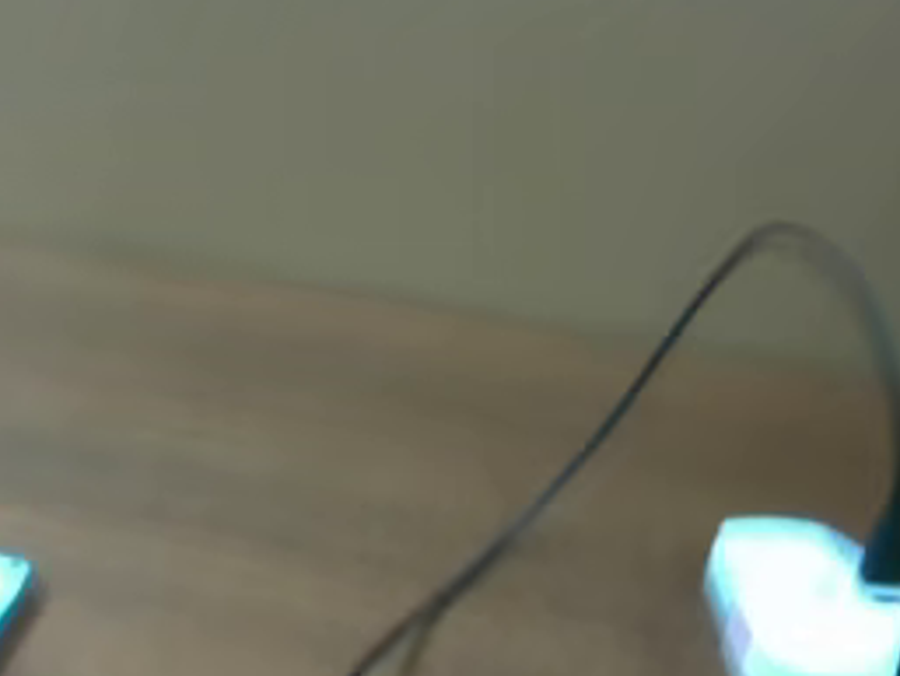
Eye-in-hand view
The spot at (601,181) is 9.1 cm above the table.
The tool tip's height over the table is 24.4 cm.
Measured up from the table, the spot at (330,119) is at 10.7 cm.
